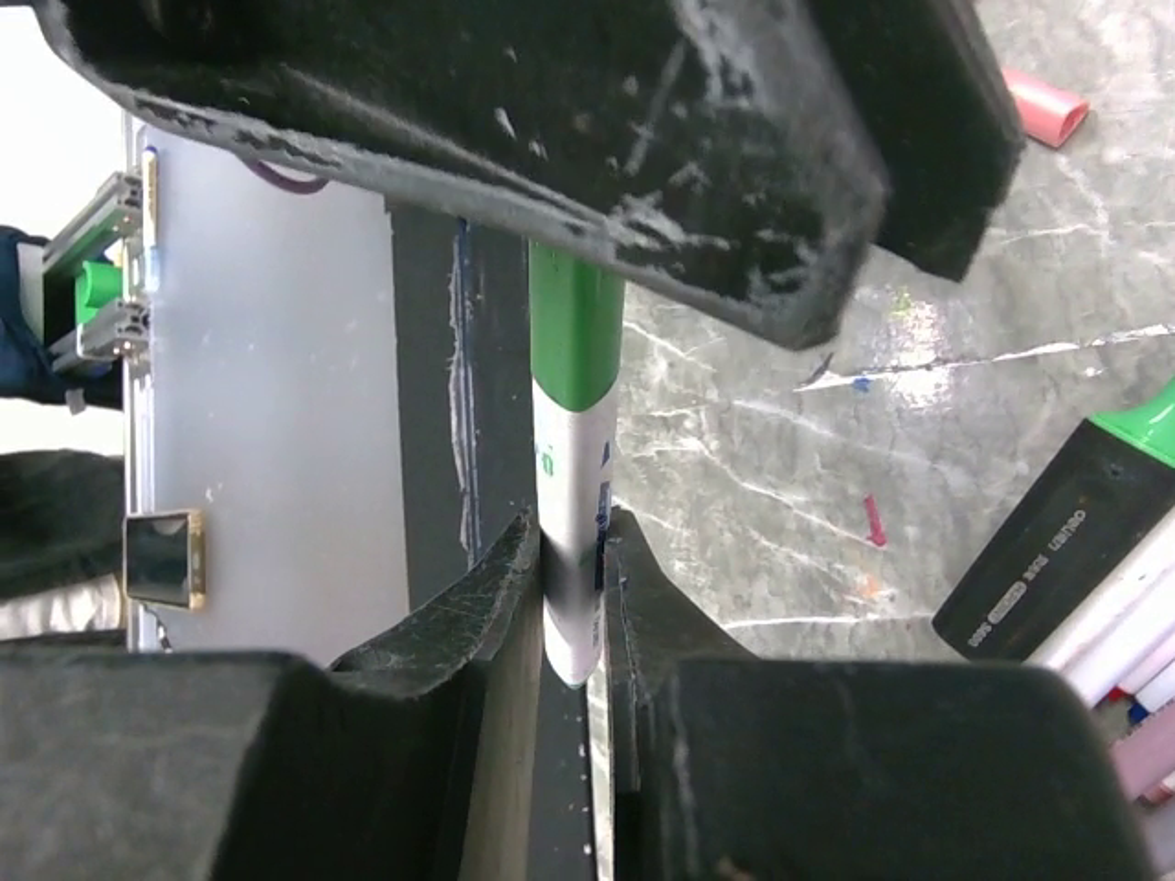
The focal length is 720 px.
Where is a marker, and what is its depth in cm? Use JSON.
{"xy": [570, 467], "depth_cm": 11.3}
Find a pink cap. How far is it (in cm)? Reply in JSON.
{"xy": [1041, 109], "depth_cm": 19.8}
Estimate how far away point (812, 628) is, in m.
0.25
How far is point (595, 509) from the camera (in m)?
0.12
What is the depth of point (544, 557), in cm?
13.2
